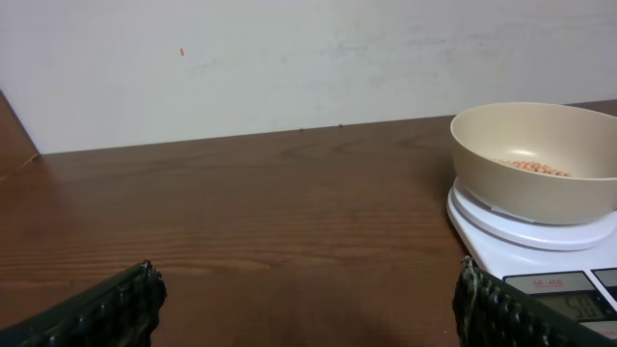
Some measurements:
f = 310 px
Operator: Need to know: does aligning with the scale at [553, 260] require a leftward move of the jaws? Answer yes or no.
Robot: no
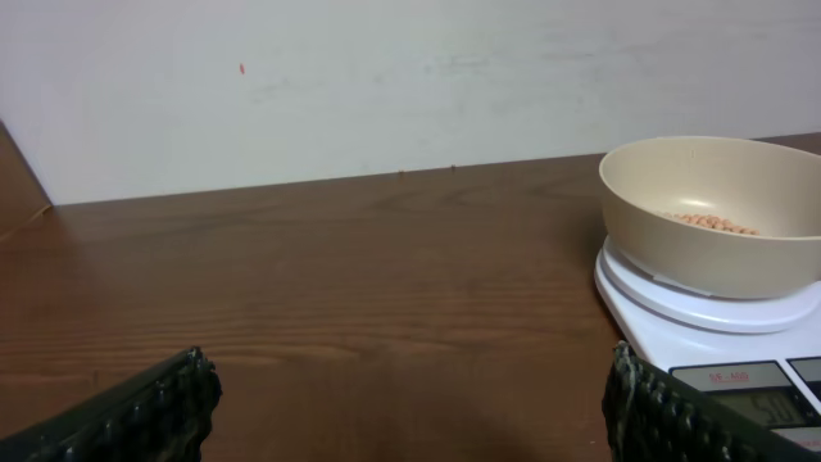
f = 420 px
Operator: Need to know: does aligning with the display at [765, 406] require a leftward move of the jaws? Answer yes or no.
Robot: no
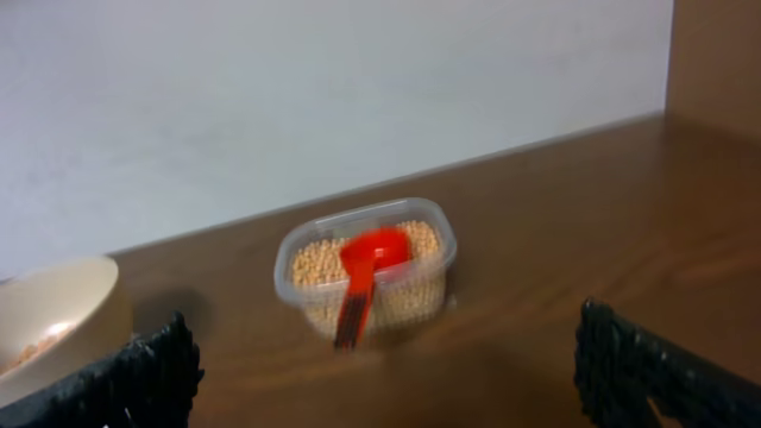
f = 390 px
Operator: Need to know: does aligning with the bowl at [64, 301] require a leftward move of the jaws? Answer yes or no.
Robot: yes
